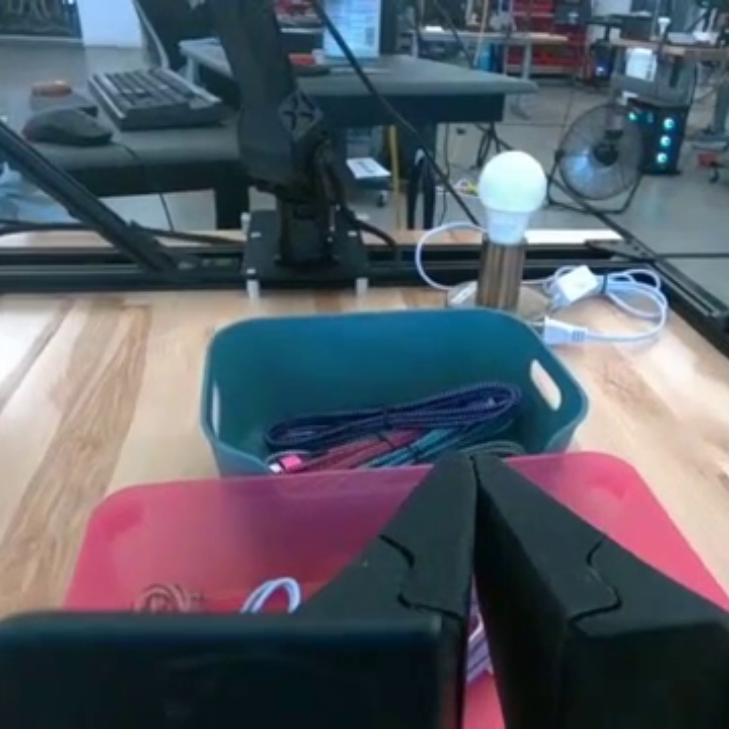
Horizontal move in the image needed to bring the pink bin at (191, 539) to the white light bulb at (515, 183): right.
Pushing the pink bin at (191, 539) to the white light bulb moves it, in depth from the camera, farther
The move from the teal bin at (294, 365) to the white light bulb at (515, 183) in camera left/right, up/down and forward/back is 16 cm to the right, 15 cm up and 12 cm forward.
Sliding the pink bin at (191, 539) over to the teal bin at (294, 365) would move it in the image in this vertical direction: up.
